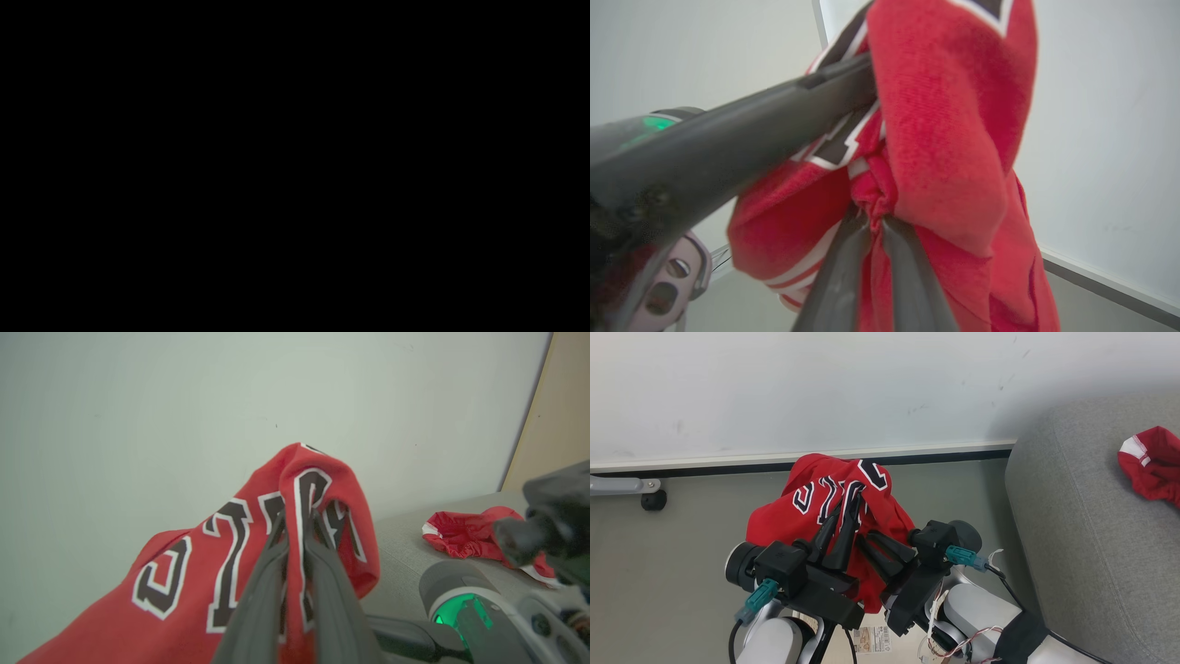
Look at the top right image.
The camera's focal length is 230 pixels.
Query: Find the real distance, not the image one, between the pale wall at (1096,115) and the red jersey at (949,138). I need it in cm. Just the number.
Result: 48.5
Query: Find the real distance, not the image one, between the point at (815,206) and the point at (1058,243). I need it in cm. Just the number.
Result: 63.5
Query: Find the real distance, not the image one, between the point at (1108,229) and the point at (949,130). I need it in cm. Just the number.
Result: 57.8
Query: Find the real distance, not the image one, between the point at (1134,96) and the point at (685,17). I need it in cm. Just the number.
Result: 94.6
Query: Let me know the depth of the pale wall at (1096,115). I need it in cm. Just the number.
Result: 38.6
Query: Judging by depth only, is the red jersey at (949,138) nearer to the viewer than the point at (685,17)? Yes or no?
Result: yes
